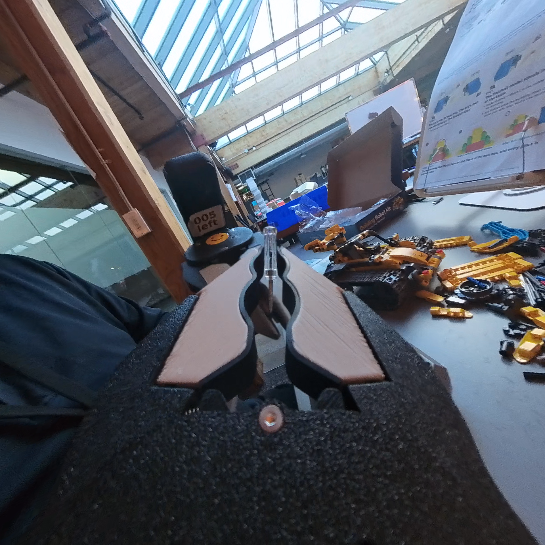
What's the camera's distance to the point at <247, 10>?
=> 454.9 cm
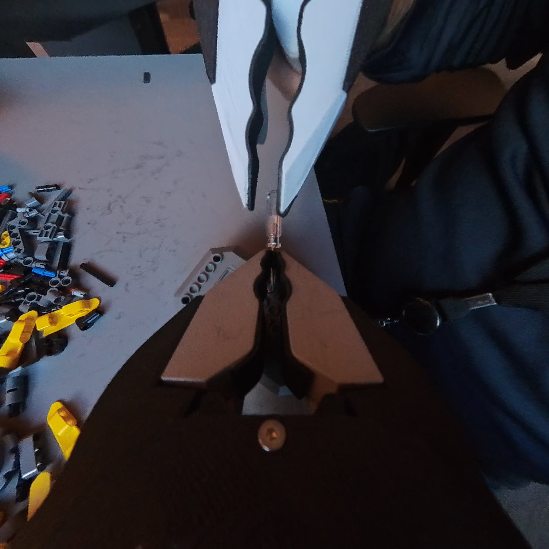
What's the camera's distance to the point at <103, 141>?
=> 22.7 cm
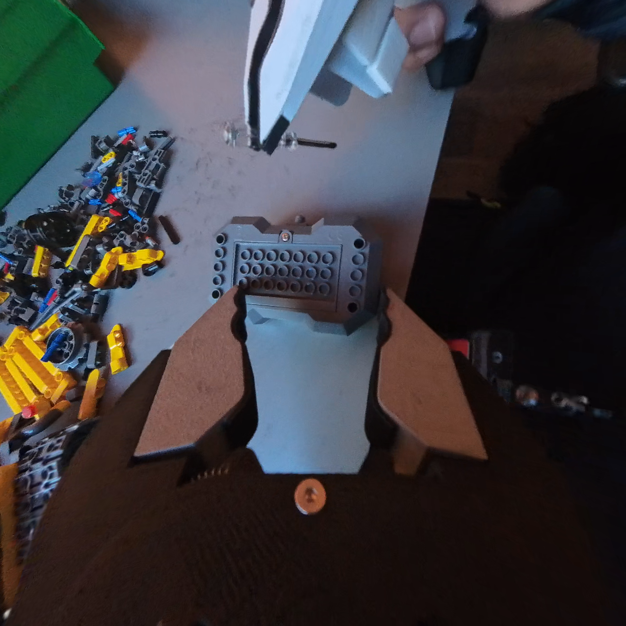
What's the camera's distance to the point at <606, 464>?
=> 11.0 cm
